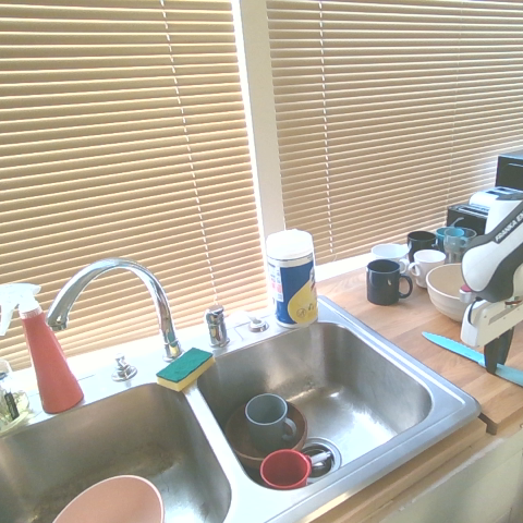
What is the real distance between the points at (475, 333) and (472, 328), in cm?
1.0
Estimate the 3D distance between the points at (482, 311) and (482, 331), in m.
0.039
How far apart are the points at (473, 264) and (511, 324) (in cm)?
24.1
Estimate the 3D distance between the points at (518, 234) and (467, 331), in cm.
24.9
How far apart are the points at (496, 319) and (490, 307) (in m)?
0.038
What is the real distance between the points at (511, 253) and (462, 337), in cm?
24.2
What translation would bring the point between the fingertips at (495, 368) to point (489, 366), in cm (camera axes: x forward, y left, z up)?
-1.4, 1.6, 0.8
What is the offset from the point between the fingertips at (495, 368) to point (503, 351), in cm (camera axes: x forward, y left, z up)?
-1.8, -0.9, 3.8
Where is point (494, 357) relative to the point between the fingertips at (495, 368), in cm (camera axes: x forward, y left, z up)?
-3.6, 1.7, 2.9
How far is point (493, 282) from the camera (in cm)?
60.0
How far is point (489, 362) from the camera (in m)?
0.826
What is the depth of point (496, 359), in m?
0.812
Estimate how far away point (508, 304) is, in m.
0.752
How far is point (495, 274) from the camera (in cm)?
59.2
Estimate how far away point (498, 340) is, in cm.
79.6
